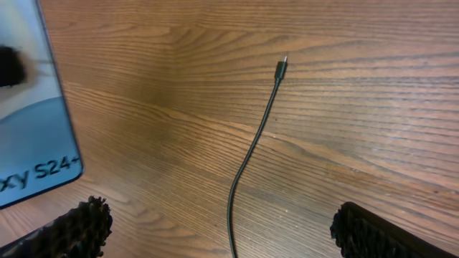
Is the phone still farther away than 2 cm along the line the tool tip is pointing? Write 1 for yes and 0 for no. 1
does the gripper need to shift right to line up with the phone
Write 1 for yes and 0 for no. 0
